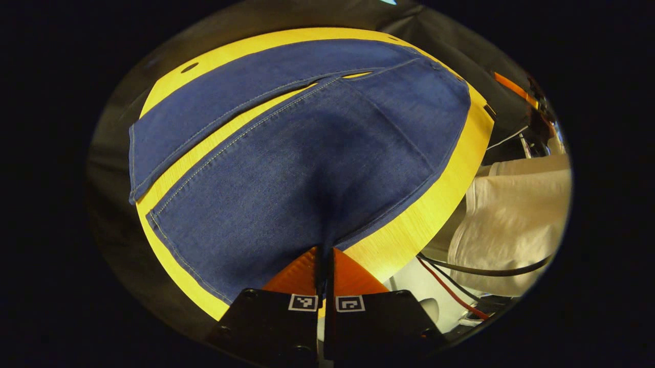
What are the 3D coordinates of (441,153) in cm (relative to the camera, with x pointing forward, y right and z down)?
(16.9, 14.8, -5.0)

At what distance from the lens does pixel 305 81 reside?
168 mm

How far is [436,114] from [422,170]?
0.400 ft

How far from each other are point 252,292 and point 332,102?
0.21m

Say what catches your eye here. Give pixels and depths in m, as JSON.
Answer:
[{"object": "yellow table", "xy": [424, 214], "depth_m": 0.153}]

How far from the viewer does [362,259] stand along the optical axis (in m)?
0.14

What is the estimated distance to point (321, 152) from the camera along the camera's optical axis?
0.15m

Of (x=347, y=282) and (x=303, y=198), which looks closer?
(x=347, y=282)

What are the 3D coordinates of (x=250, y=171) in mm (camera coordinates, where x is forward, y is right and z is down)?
(137, -69, -16)

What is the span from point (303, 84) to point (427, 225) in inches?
9.50

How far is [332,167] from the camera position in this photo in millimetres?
147

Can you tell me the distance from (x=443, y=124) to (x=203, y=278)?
376mm

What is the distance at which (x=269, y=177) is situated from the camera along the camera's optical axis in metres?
0.14

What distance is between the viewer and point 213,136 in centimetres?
14.4

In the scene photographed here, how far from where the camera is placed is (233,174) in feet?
0.44

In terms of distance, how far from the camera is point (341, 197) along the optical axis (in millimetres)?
143

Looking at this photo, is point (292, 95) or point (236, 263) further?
point (292, 95)
